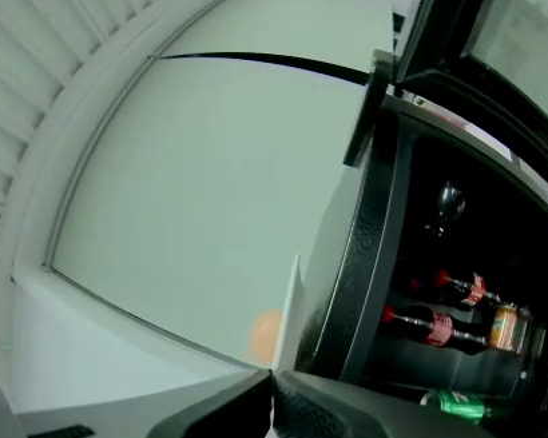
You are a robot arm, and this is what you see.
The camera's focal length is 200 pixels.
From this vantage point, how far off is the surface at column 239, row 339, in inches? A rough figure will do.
26 in
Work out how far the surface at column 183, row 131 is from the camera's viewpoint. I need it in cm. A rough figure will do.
107 cm
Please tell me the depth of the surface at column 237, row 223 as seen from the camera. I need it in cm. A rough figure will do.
85 cm
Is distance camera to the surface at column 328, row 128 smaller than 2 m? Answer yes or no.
yes
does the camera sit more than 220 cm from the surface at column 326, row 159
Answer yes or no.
no
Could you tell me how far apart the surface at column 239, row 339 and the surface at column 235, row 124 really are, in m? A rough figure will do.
1.04 m
